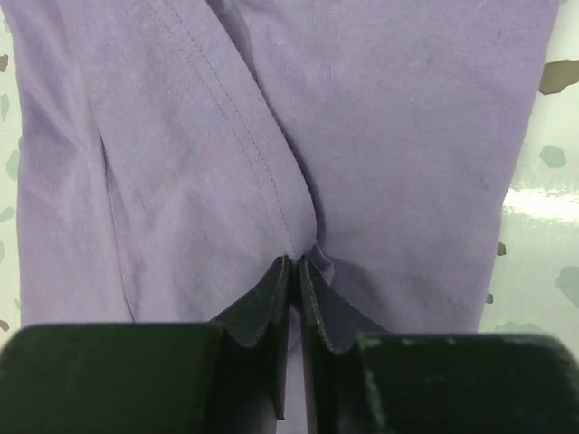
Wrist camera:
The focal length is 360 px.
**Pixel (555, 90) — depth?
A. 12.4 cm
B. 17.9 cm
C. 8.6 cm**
A.

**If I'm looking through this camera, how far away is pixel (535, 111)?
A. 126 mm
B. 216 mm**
A.

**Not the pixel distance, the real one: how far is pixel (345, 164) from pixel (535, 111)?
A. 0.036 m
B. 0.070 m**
B.

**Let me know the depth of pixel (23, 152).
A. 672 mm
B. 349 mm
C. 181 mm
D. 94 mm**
C.

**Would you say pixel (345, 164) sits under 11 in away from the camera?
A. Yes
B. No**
A.

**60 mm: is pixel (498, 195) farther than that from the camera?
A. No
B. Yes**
B.

